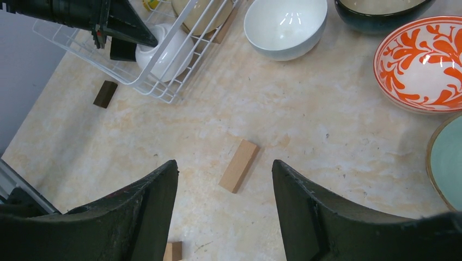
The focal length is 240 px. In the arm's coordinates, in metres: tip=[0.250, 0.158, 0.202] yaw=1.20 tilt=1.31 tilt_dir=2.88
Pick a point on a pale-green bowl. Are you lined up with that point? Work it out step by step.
Pale-green bowl: pixel (449, 163)
Going straight down, the gripper lands at: (281, 202)
Offset right in the picture: about 0.177 m
Offset up in the picture: about 0.025 m
Picture right, in the arm's axes = (cos(yaw), sin(yaw)) = (cos(1.20), sin(1.20)) = (0.362, 0.932)
Picture up, in the arm's axes = (-sin(yaw), cos(yaw)) = (-0.932, 0.362)
Move = offset right * picture right + offset up * picture up = 0.177 * (0.362, 0.932) + 0.025 * (-0.932, 0.362) = (0.041, 0.174) m
Goal = tip + move = (0.250, 0.158) + (0.041, 0.174) = (0.291, 0.332) m
Length of the move = sqrt(0.041^2 + 0.174^2) = 0.179 m
Lined up (within 0.02 m)? 0.179 >= 0.02, so no
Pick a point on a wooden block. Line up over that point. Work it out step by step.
Wooden block: pixel (238, 165)
Going straight down, the gripper lands at: (281, 202)
Offset right in the picture: about -0.053 m
Offset up in the picture: about 0.051 m
Picture right, in the arm's axes = (cos(yaw), sin(yaw)) = (cos(1.20), sin(1.20)) = (0.362, 0.932)
Picture up, in the arm's axes = (-sin(yaw), cos(yaw)) = (-0.932, 0.362)
Move = offset right * picture right + offset up * picture up = -0.053 * (0.362, 0.932) + 0.051 * (-0.932, 0.362) = (-0.067, -0.031) m
Goal = tip + move = (0.250, 0.158) + (-0.067, -0.031) = (0.183, 0.127) m
Length of the move = sqrt((-0.067)^2 + (-0.031)^2) = 0.074 m
Lined up to begin with (within 0.02 m)? 0.074 >= 0.02, so no
